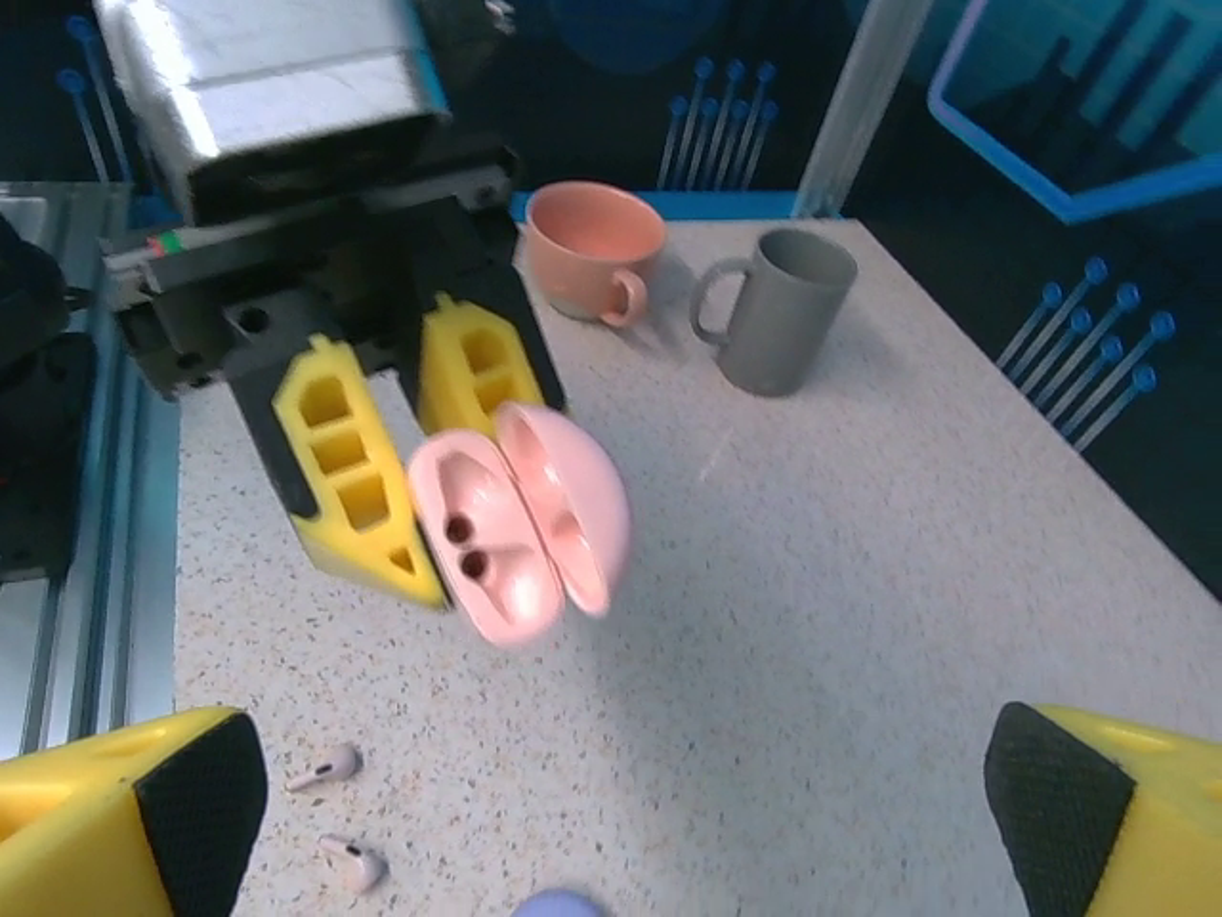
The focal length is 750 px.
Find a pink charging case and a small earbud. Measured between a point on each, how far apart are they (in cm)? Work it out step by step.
Pink charging case: at (524, 511), depth ≈ 16.0 cm
Small earbud: at (363, 868), depth ≈ 33.1 cm
Gap across the image ≈ 19.3 cm
Depth gap = 33.1 − 16.0 = 17.1 cm
Distance = √(gap across the image² + depth gap²) = √(19.3² + 17.1²) = 25.8 cm
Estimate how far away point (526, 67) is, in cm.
70.2
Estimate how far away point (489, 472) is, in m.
0.160
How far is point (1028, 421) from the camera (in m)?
0.673
